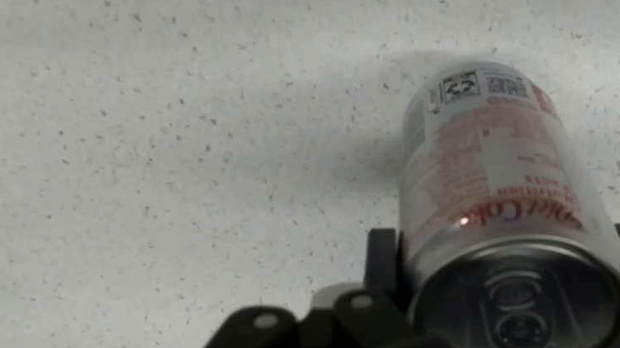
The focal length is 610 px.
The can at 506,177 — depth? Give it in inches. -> 5.7
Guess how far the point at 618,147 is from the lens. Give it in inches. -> 9.5
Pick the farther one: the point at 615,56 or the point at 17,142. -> point at 17,142
